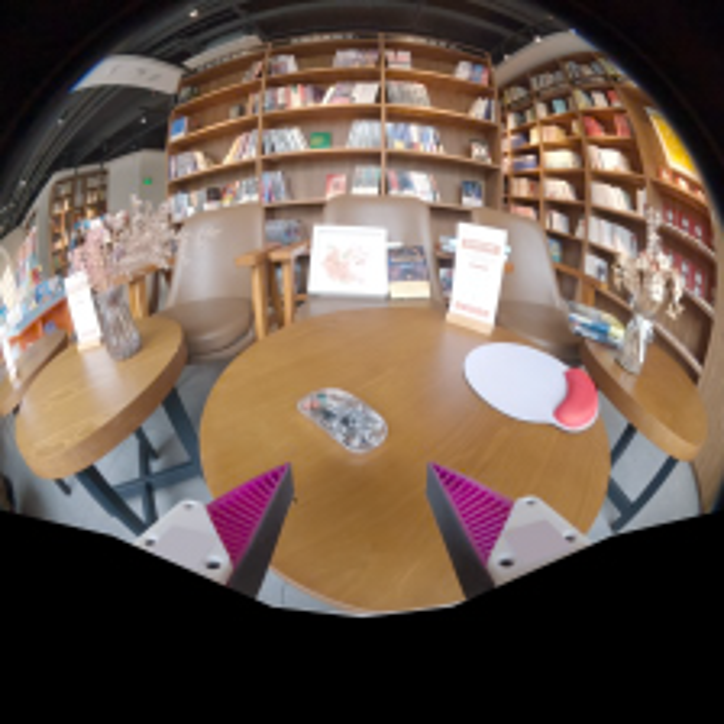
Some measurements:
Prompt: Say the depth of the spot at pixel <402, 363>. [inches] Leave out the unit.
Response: 17.8

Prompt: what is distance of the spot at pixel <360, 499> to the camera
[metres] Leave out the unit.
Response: 0.243

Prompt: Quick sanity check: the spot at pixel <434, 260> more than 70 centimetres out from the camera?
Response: yes

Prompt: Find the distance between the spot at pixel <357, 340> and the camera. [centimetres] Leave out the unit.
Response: 51.8

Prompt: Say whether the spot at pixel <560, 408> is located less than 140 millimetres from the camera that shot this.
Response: no

